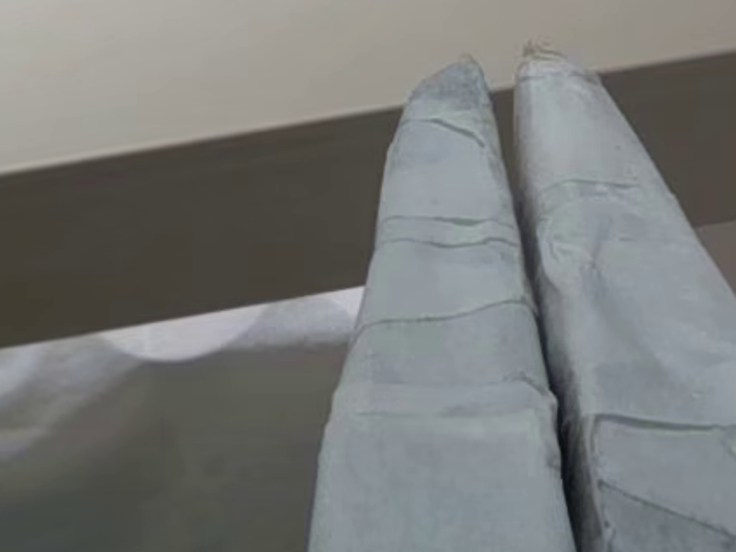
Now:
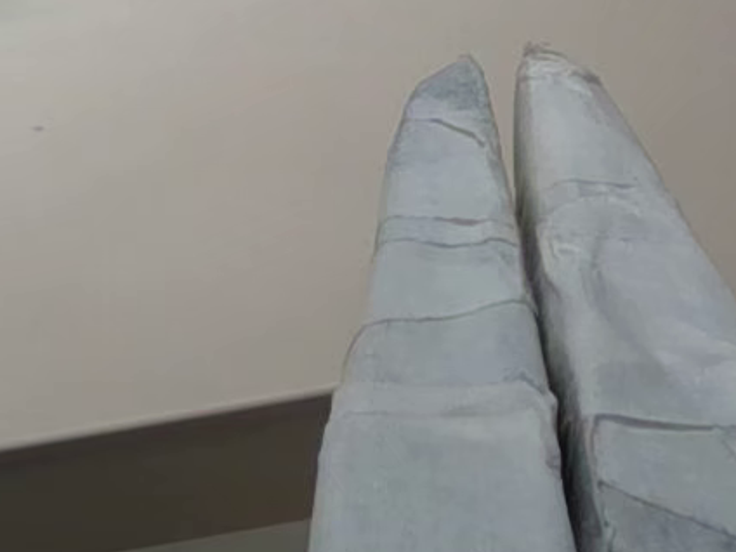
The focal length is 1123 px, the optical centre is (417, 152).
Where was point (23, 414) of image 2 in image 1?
[62, 140]
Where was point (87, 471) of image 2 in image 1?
[116, 193]
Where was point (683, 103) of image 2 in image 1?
out of view
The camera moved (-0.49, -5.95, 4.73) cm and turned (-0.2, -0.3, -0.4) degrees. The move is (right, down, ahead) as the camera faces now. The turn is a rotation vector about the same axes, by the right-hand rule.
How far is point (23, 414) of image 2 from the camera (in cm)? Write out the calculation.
In image 1: (62, 140)
Lens distortion: small
Without the rotation = (62, 140) rotated by (0.2, 0.3, 0.4) degrees = (69, 134)
Disparity in y = 134 - 414 = -280 px
Pixels from centre = 134 - 152 = -18 px
Depth = (focal length · move down - pixels from centre · move ahead) / disparity = (1123 · (-5.95) - (-18) · 4.73) / (-280) = (-6681.85 - (-85.14)) / (-280) = -6596.71 / (-280) = 23.6 cm
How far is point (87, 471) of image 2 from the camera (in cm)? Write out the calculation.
In image 1: (116, 193)
Lens distortion: small
Without the rotation = (116, 193) rotated by (0.2, 0.3, 0.4) degrees = (122, 187)
Disparity in y = 187 - 471 = -284 px
Pixels from centre = 187 - 152 = 35 px
Depth = (focal length · move down - pixels from centre · move ahead) / disparity = (1123 · (-5.95) - 35 · 4.73) / (-284) = (-6681.85 - 165.55) / (-284) = -6847.4 / (-284) = 24.1 cm
